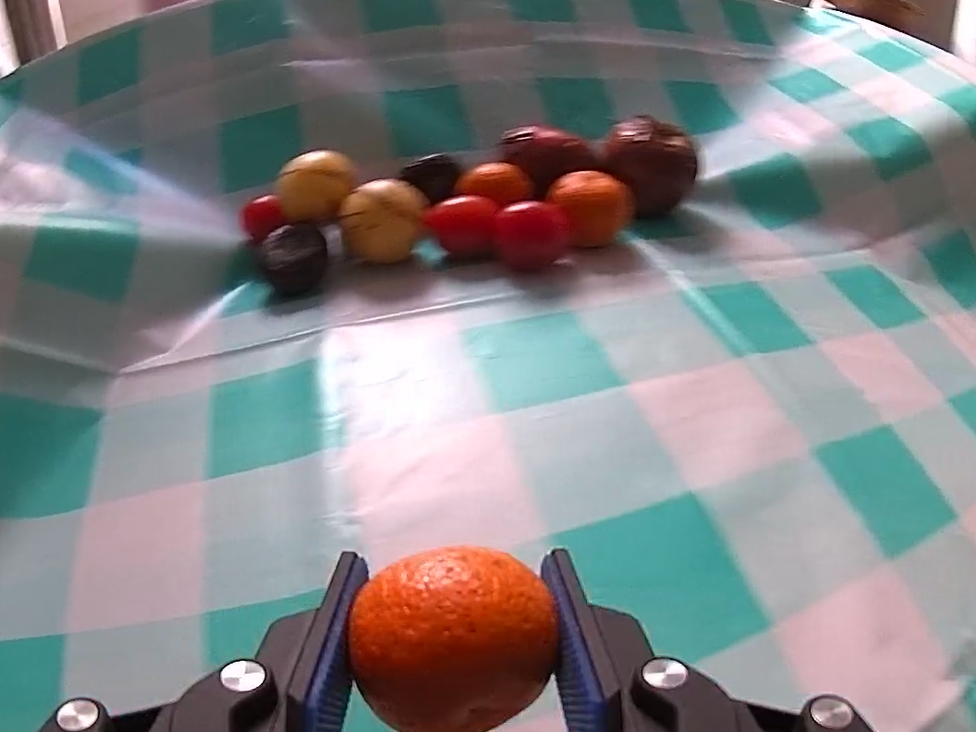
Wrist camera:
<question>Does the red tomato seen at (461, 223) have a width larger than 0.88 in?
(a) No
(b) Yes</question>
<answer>(b)</answer>
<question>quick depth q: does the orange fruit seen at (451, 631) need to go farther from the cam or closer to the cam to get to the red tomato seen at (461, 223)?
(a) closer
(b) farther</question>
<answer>(b)</answer>
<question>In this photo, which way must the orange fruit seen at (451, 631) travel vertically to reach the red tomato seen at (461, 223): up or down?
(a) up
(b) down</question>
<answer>(a)</answer>
